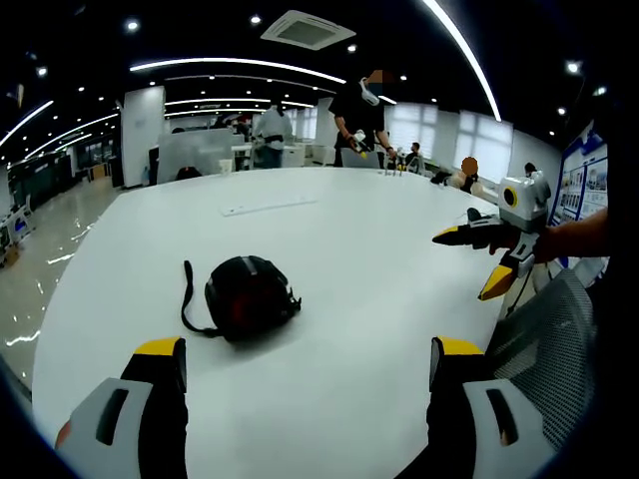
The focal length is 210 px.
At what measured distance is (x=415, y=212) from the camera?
0.709m

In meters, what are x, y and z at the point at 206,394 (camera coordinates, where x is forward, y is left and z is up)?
(0.147, 0.106, -0.148)

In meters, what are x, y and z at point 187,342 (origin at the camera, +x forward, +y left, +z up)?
(0.195, 0.149, -0.116)

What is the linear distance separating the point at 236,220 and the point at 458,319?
51.6 cm

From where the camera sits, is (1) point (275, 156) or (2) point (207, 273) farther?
(1) point (275, 156)

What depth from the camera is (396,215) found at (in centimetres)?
64.7

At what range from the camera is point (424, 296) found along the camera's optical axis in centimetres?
30.2

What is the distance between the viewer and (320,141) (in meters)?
5.859

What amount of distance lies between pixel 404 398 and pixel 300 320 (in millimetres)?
158

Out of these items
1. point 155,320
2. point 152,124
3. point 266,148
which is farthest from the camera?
point 152,124

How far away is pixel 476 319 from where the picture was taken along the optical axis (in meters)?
0.249

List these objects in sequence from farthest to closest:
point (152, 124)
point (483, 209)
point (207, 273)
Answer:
point (152, 124)
point (483, 209)
point (207, 273)

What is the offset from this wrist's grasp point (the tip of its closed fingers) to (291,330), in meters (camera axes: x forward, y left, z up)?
(0.121, 0.031, -0.046)

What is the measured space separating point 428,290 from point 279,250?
27.9 centimetres

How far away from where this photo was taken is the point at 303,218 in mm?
545

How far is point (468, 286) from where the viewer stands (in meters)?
0.326

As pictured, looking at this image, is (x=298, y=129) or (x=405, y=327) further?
(x=298, y=129)

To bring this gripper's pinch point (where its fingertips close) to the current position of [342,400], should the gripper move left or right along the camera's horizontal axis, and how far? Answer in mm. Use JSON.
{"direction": "right", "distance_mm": 24}

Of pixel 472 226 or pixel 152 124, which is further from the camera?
pixel 152 124

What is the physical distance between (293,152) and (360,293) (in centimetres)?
392.1

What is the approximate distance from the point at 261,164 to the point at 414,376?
121.81 inches

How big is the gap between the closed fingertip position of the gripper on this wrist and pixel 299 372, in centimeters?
10.6

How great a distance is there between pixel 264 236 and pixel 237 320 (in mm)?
274

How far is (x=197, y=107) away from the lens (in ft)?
15.544

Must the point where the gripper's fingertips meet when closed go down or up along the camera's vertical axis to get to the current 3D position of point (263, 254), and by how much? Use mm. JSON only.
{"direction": "up", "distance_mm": 37}

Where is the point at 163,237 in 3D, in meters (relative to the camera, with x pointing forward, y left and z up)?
(0.395, 0.346, 0.014)

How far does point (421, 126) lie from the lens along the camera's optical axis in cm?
477.0
